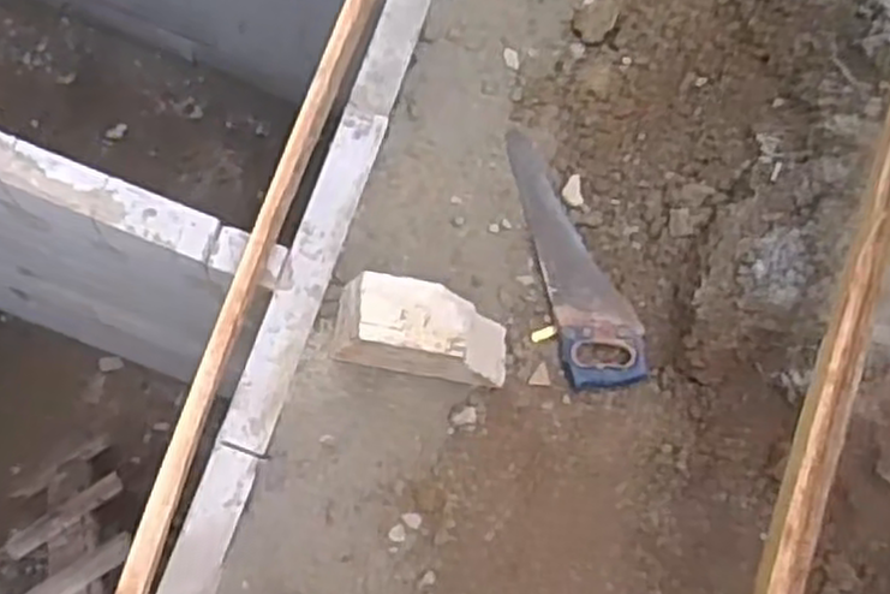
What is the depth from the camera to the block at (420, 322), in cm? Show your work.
Opposite edges: (337, 313), (506, 344)
True size across the view ≈ 25.4 cm
Apparent size = √((506 - 337)² + (344 - 313)²) = 172 px
Focal length ≈ 900 px
Distance = focal length · true size / apparent size = 900 · 25.4 / 172 = 132.9 cm
